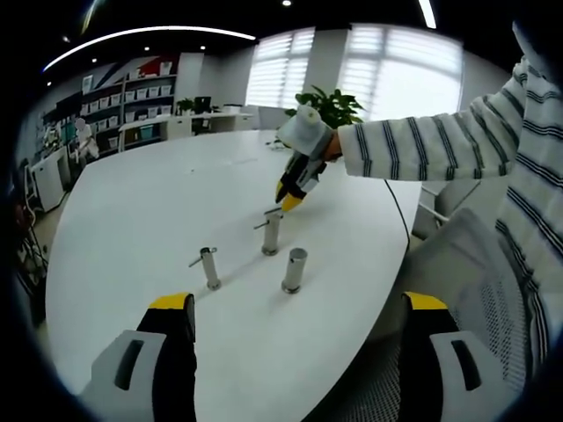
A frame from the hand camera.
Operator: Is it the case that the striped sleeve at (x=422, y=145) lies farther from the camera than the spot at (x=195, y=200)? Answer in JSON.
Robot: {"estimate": false}
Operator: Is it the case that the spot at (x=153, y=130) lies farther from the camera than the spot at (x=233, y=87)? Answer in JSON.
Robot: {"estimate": false}
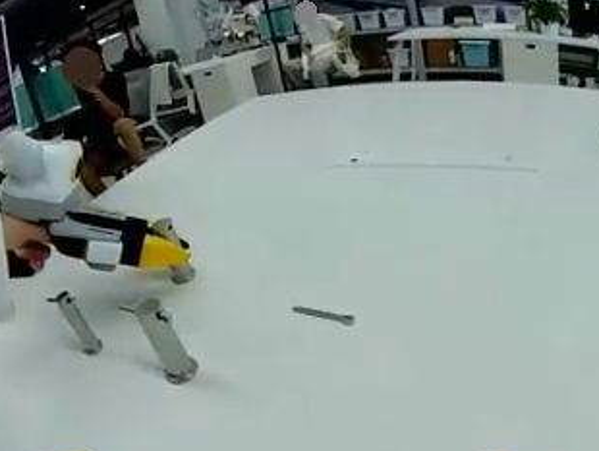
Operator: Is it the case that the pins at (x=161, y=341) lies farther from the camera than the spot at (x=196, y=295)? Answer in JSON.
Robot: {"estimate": false}
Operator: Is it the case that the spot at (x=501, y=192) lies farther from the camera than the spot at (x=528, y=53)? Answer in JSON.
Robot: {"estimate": false}
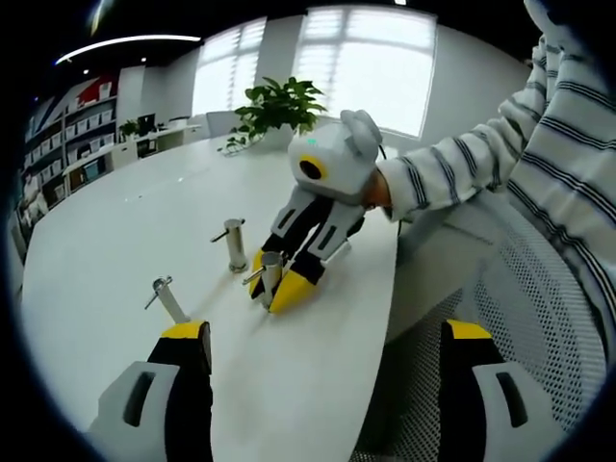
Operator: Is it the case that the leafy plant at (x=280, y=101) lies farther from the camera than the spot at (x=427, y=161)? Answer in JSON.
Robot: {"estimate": true}
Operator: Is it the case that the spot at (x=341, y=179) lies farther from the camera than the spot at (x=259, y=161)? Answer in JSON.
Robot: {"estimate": false}
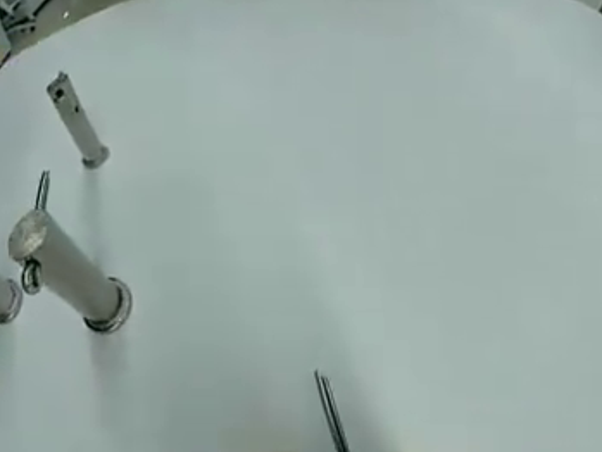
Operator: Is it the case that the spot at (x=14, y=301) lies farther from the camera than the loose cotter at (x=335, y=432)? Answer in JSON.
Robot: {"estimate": true}
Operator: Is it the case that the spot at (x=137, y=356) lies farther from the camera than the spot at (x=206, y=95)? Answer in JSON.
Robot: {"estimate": false}
